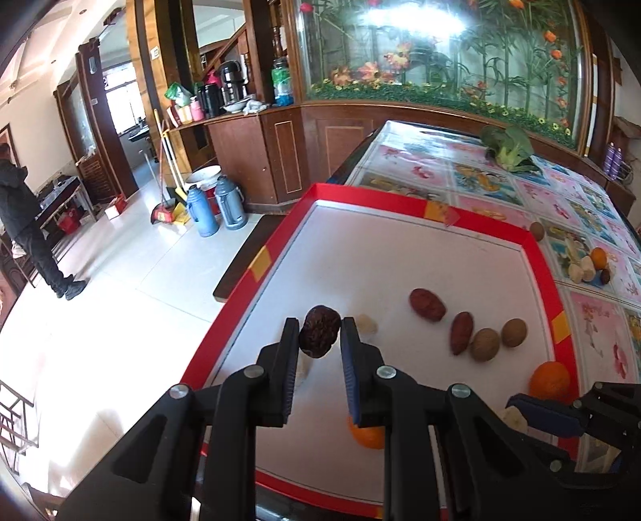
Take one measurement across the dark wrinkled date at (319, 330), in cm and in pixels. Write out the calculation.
Actual size: about 2.7 cm
Edges: (310, 357), (328, 307)
Apparent size = sqrt((328 - 310)^2 + (357 - 307)^2) = 53 px
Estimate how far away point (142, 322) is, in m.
1.099
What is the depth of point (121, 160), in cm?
223.9
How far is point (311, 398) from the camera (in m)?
0.131
